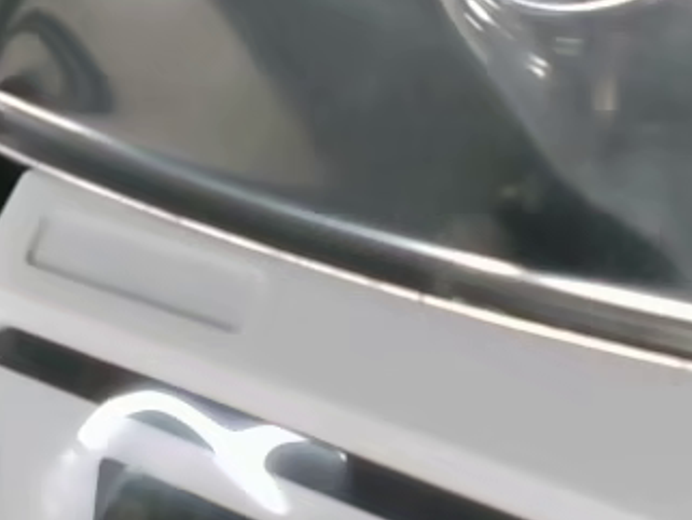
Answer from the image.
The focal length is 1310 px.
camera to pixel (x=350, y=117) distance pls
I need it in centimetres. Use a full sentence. From the viewpoint of this photo, pixel (x=350, y=117) is 15.3 cm away.
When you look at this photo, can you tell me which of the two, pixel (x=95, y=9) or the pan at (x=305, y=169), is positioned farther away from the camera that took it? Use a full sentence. Seen from the camera, of pixel (x=95, y=9) and the pan at (x=305, y=169) the further one is pixel (x=95, y=9).
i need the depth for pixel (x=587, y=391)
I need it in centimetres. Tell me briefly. The distance between the lens and pixel (x=587, y=391) is 14.2 cm.
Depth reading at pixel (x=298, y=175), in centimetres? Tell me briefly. Pixel (x=298, y=175) is at a depth of 15.2 cm.
